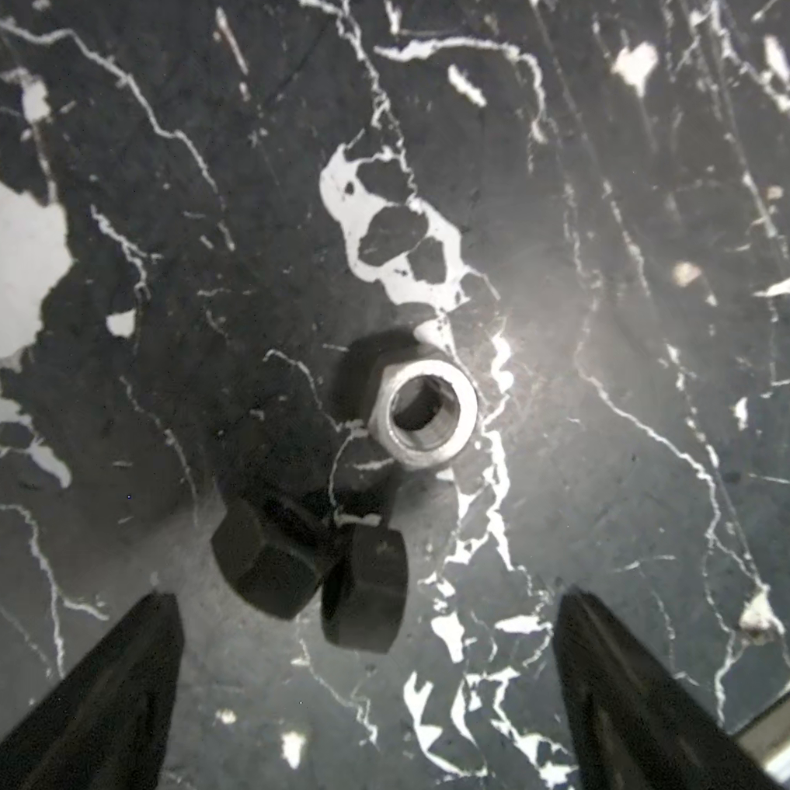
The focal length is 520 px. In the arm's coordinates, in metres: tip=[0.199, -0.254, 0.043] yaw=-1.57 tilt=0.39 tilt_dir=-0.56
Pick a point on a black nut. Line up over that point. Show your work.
Black nut: pixel (366, 585)
Spot straight below the gripper: (362, 585)
Gap right in the image ≈ 0.001 m
Gap up in the image ≈ 0.000 m
Image right, in the arm's axes = (cos(yaw), sin(yaw)) = (cos(-1.57), sin(-1.57)) = (0.001, -1.000)
Image up, in the arm's axes = (-sin(yaw), cos(yaw)) = (1.000, 0.001)
Move = gap right · image right + gap up · image up = 0.001 · (0.001, -1.000) + 0.000 · (1.000, 0.001) = (0.000, -0.001) m
New position = tip + move = (0.199, -0.254) + (0.000, -0.001) = (0.199, -0.255) m
Length of the move = √(0.000² + (-0.001)²) = 0.001 m
Lined up before the move (within 0.02 m)? 0.001 < 0.02, so yes
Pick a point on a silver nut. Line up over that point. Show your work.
Silver nut: pixel (422, 401)
Spot straight below the gripper: (362, 585)
Gap right in the image ≈ 0.019 m
Gap up in the image ≈ 0.029 m
Image right, in the arm's axes = (cos(yaw), sin(yaw)) = (cos(-1.57), sin(-1.57)) = (0.001, -1.000)
Image up, in the arm's axes = (-sin(yaw), cos(yaw)) = (1.000, 0.001)
Move = gap right · image right + gap up · image up = 0.019 · (0.001, -1.000) + 0.029 · (1.000, 0.001) = (0.029, -0.019) m
New position = tip + move = (0.199, -0.254) + (0.029, -0.019) = (0.228, -0.273) m
Length of the move = √(0.029² + (-0.019)²) = 0.035 m
Lined up before the move (within 0.02 m)? 0.035 ≥ 0.02, so no
